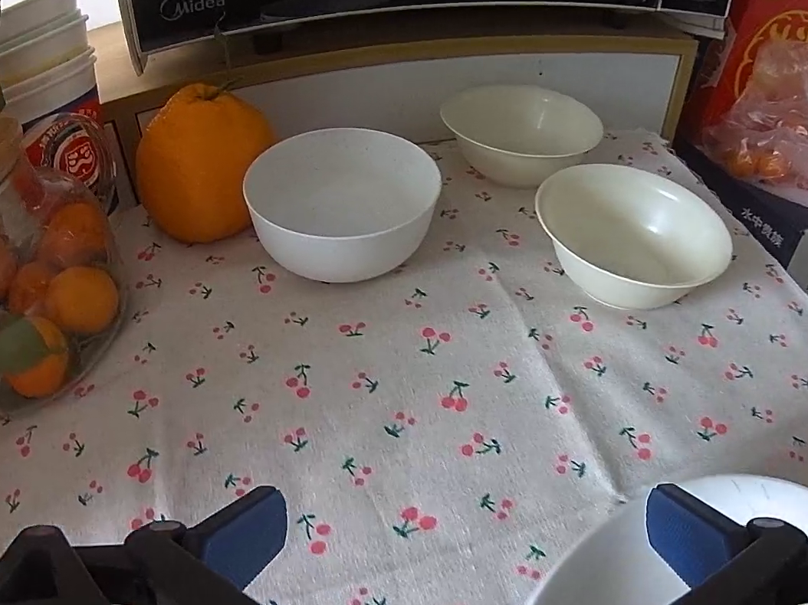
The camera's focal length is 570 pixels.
The width across the medium bowl at x=340, y=202 works out to 10.6 centimetres.
From where the picture was taken, the cherry-print cloth at x=451, y=416 is about 26.5 centimetres away.
For the small bowl at x=519, y=136 versus the medium bowl at x=340, y=202, the deeper object is the small bowl.
Between the cherry-print cloth at x=451, y=416 and the small bowl at x=519, y=136, the distance is 25.5 centimetres.
